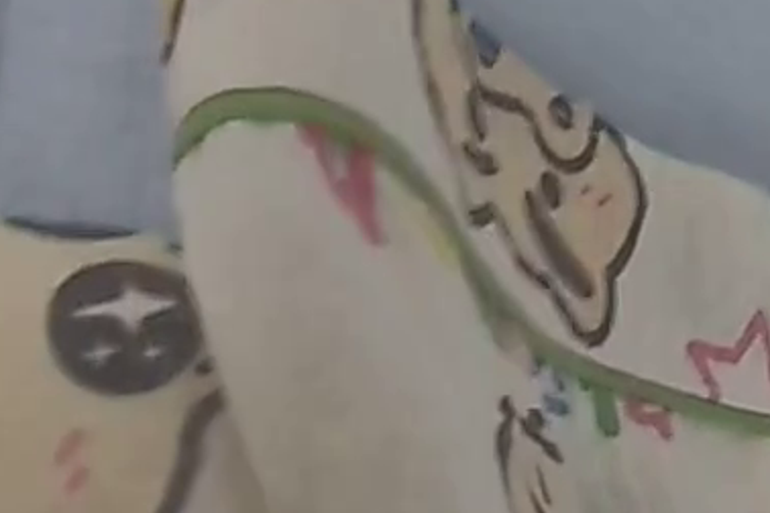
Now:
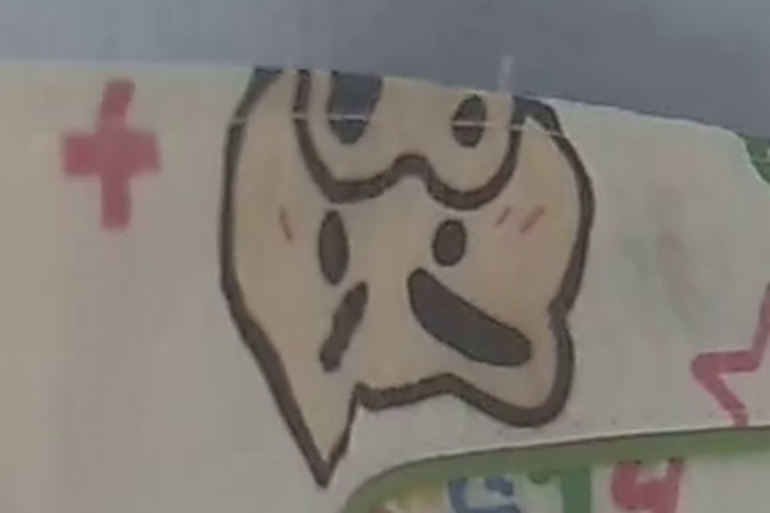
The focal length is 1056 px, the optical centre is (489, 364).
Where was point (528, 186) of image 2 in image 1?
moved
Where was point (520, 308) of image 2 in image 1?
moved
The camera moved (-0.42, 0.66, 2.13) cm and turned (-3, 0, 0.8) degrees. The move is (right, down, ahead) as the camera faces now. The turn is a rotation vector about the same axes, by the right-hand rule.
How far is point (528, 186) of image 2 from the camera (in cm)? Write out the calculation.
Same point in image 1: it moved, so can't triangulate
Depth by eye ≈ 10.6 cm
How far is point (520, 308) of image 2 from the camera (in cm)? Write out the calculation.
Same point in image 1: it moved, so can't triangulate
Depth by eye ≈ 10.2 cm
